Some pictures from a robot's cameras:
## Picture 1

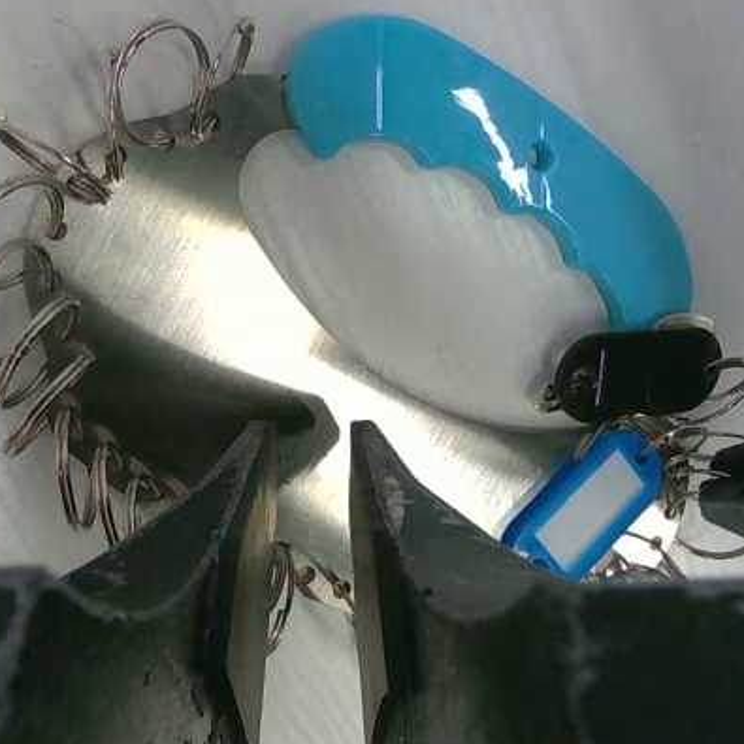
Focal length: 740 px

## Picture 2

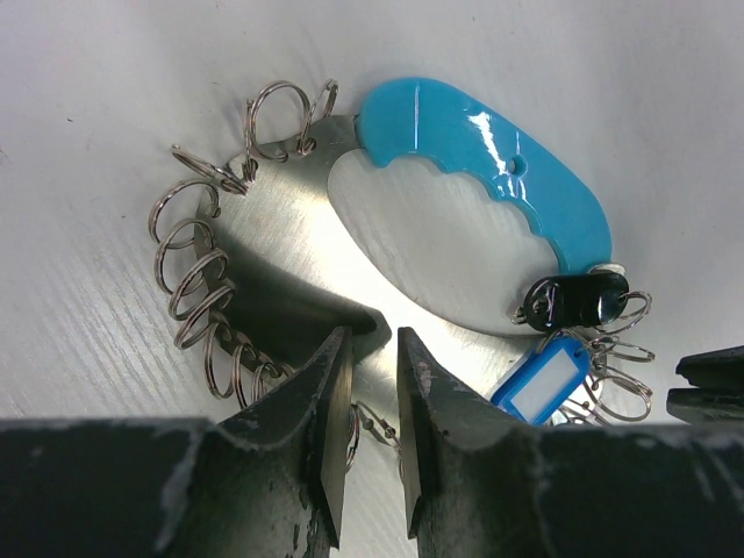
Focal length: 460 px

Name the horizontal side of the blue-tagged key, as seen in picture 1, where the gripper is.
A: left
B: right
A
